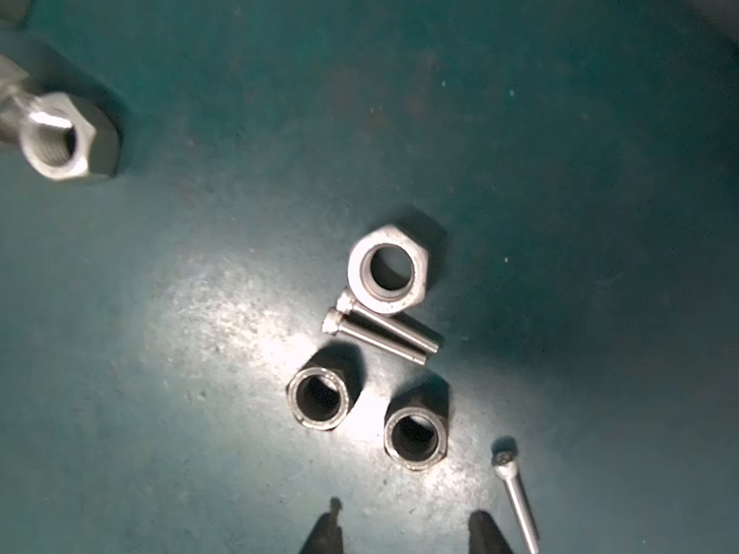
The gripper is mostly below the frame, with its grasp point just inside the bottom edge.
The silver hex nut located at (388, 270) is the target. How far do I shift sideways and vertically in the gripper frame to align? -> Left by 0.1 in; up by 1.3 in.
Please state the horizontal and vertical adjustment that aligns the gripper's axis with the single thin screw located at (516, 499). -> Right by 1.6 in; down by 1.4 in.
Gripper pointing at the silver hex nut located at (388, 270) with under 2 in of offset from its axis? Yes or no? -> Yes.
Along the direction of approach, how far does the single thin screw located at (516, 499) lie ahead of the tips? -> 1.5 in.
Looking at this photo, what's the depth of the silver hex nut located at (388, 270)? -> 5.4 in.
